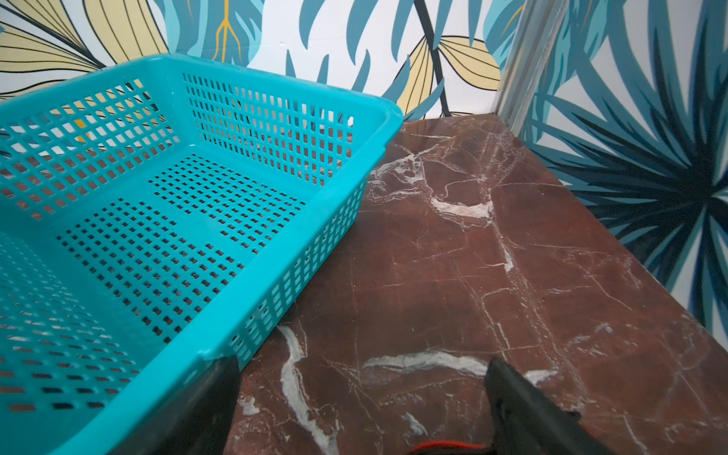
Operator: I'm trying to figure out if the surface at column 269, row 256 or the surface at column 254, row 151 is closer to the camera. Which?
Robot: the surface at column 269, row 256
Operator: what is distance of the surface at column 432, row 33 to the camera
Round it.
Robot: about 37 centimetres
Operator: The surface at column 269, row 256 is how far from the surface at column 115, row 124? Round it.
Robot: about 33 centimetres
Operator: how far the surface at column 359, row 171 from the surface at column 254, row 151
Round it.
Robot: about 21 centimetres
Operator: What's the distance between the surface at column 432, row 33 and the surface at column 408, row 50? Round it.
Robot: about 4 centimetres
